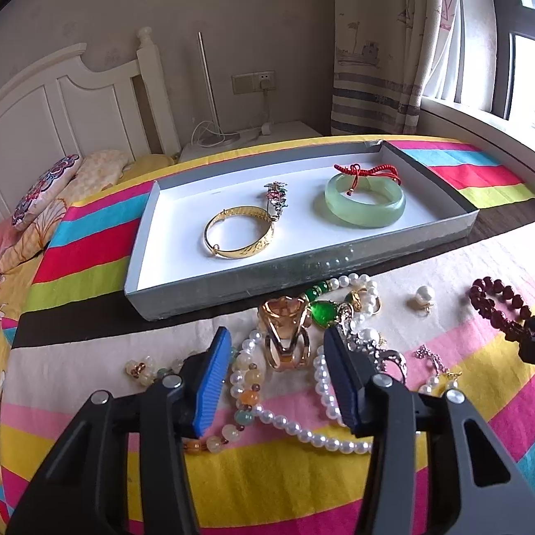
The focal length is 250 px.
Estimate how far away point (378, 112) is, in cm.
66.9
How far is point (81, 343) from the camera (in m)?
0.15
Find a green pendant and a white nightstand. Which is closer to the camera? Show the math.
Green pendant: at (323, 311), depth ≈ 15.5 cm
White nightstand: at (284, 131), depth ≈ 86.6 cm
Depths: 15.5 < 86.6
Closer: green pendant
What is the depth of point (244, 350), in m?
0.14
